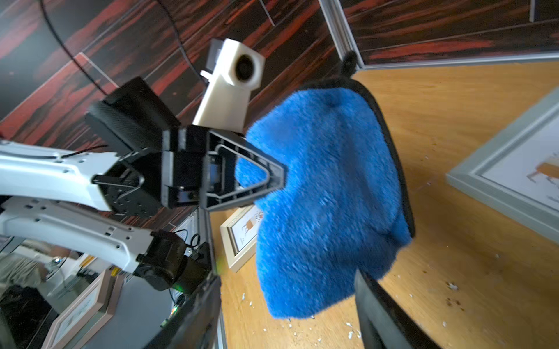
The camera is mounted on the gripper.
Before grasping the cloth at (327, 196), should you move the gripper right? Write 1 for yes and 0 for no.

1

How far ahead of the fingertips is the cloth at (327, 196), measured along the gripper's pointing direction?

I'd say 4.3 centimetres.

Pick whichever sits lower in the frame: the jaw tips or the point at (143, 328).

The point at (143, 328) is lower in the frame.

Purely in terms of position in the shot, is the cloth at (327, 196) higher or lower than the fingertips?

In the shot, the cloth at (327, 196) appears higher than the fingertips.

